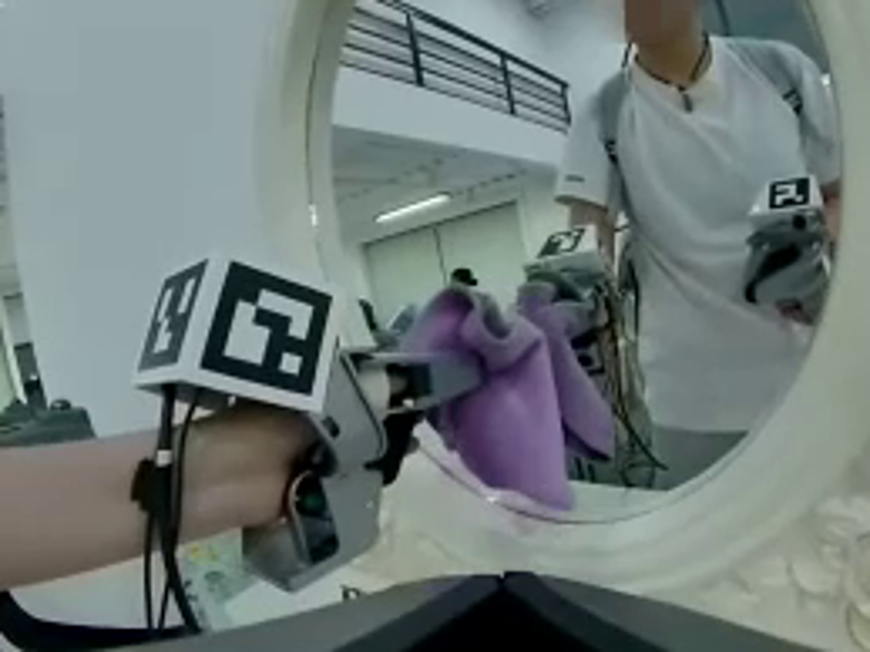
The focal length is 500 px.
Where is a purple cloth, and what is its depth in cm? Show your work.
Location: (512, 431)
Opposite edges: (452, 290), (569, 506)
Apparent span = √((569 − 452)² + (506 − 290)²) = 246 px
Physical span ≈ 16.8 cm
Depth = focal length × physical span ÷ apparent span = 500 × 16.8 ÷ 246 = 34.1 cm
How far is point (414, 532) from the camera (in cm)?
46.7
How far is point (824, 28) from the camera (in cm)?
22.1
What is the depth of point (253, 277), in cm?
21.1
